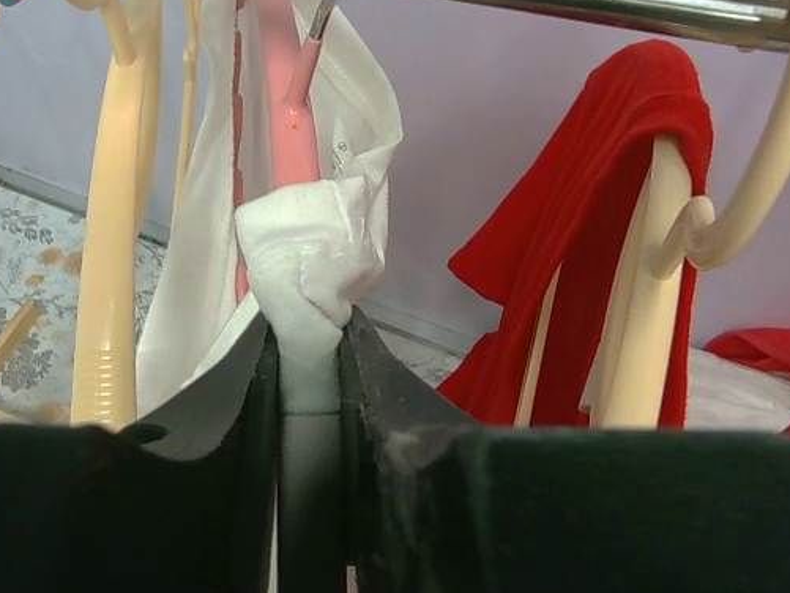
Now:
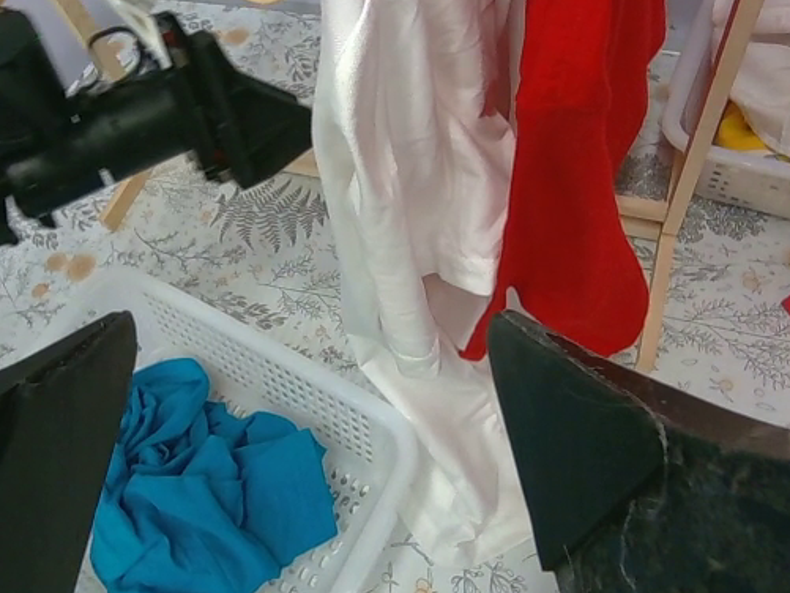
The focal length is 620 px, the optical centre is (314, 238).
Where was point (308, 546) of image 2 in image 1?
out of view
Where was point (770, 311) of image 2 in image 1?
out of view
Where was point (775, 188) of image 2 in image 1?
out of view
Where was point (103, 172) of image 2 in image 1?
moved
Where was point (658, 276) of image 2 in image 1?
out of view
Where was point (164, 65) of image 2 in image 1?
out of view
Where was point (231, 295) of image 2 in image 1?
out of view
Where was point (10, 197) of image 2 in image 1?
moved
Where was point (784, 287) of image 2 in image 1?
out of view
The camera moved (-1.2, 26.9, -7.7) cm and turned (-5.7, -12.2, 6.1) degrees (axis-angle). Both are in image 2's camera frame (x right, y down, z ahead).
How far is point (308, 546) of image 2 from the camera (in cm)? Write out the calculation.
Same point in image 1: out of view, so can't triangulate
Depth ≈ 46.3 cm
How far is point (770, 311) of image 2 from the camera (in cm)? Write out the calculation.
Same point in image 1: out of view, so can't triangulate
Depth ≈ 50.7 cm
